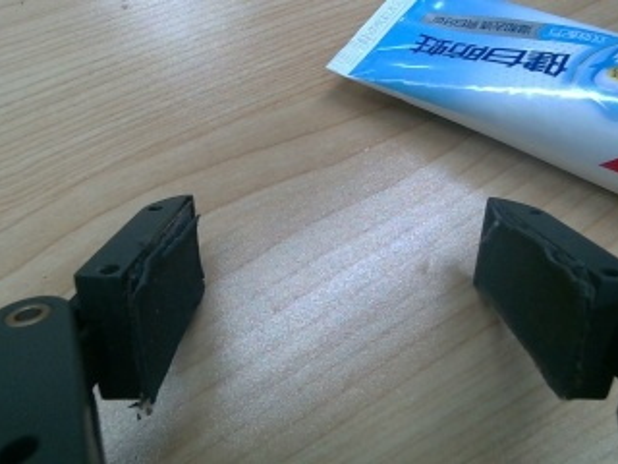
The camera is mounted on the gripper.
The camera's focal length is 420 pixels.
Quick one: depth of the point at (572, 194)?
Maybe 11.9 centimetres.
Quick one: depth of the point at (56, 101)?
Maybe 13.1 centimetres.
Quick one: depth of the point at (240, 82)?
Maybe 13.5 centimetres.
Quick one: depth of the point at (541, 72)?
Maybe 10.8 centimetres.
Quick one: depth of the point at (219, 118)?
Maybe 12.9 centimetres.
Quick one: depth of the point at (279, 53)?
Maybe 14.1 centimetres.
